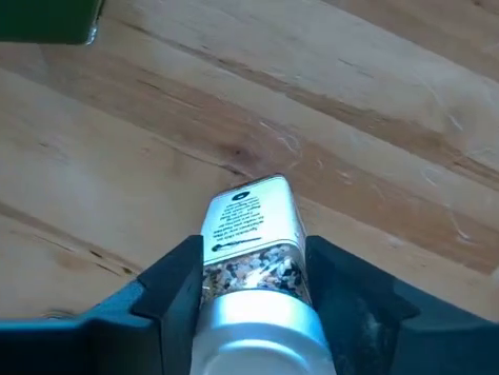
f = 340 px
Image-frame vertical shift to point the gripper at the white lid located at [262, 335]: Down
